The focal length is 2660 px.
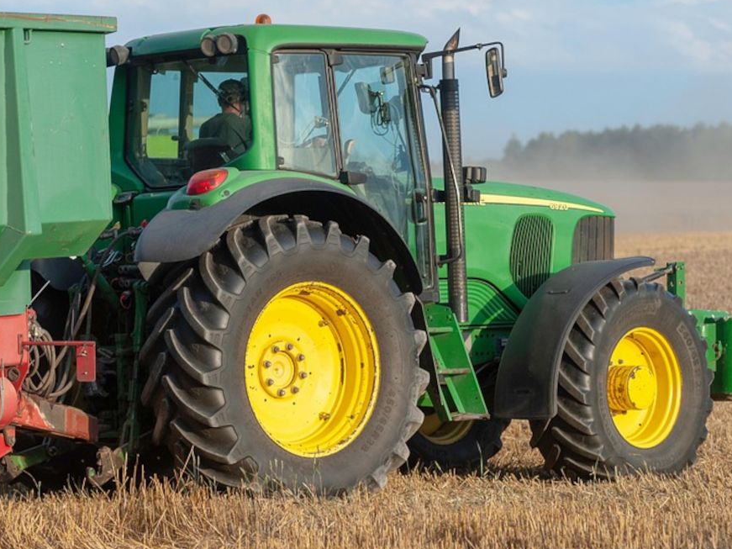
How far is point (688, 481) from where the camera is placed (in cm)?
1405

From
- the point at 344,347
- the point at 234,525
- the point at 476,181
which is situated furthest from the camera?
the point at 476,181

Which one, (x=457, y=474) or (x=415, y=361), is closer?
(x=415, y=361)

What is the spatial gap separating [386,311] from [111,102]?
2508 millimetres

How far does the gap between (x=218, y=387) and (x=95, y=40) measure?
1533 mm

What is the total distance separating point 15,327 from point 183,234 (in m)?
0.81

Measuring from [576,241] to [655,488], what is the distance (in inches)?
147

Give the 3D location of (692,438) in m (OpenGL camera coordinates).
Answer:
(1.91, -0.96, -15.56)

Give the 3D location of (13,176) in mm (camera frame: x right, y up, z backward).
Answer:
(-1359, 375, -10237)

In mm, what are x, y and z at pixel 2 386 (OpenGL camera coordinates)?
(-1466, -450, -10713)

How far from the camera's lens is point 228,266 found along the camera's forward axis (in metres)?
11.5

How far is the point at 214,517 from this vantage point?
10.7 metres

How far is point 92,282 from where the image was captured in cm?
1206

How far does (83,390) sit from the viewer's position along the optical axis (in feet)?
39.3

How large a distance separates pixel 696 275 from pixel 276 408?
3691 cm

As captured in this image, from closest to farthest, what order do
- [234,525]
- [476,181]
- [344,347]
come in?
[234,525]
[344,347]
[476,181]

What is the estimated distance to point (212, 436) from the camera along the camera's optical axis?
11266 millimetres

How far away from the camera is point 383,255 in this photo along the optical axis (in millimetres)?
13250

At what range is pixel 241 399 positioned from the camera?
11383 millimetres

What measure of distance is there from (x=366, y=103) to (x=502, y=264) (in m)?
2.42

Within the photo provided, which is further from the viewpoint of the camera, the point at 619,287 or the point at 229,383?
the point at 619,287

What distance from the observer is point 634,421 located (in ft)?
51.4

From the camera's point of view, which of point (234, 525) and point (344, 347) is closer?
point (234, 525)
